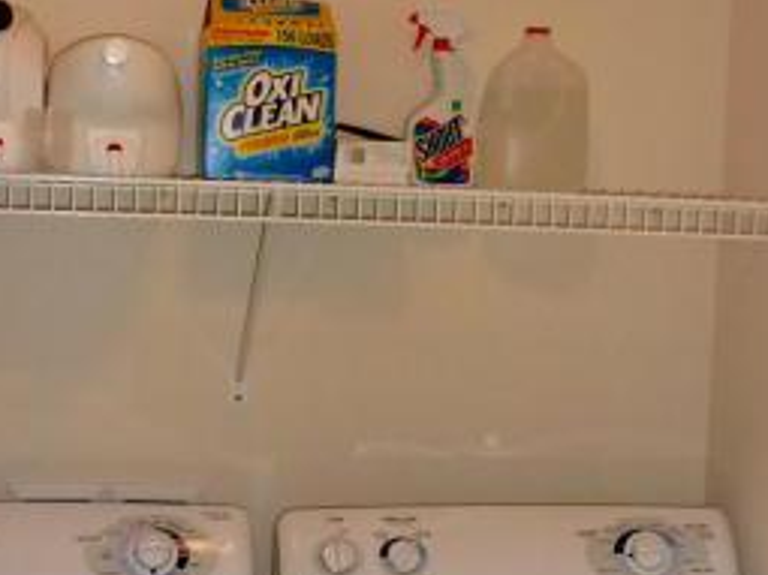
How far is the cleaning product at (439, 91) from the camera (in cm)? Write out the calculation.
Edges: (434, 21), (433, 186)
Physical size ≈ 22.7 cm
Apparent size = √((434 − 433)² + (186 − 21)²) = 165 px
Focal length ≈ 1600 px
Distance from the camera = focal length × physical size / apparent size = 1600 × 22.7 / 165 = 220.1 cm
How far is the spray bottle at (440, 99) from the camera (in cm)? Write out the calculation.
Edges: (435, 20), (435, 186)
Physical size ≈ 22.8 cm
Apparent size = 186 − 20 = 166 px
Distance from the camera = focal length × physical size / apparent size = 1600 × 22.8 / 166 = 219.8 cm
